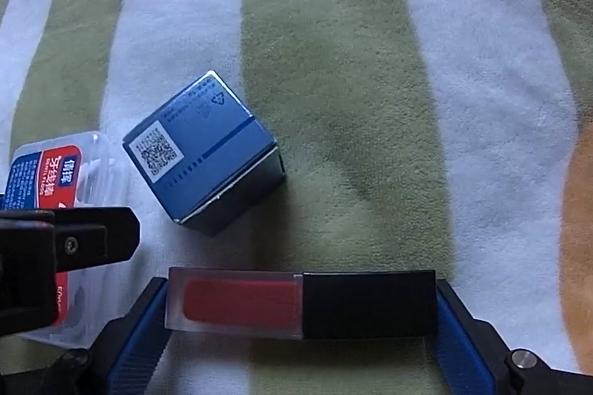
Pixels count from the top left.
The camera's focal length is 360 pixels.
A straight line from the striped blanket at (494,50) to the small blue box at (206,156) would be 113mm long.
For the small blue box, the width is 35mm.
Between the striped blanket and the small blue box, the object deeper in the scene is the striped blanket.
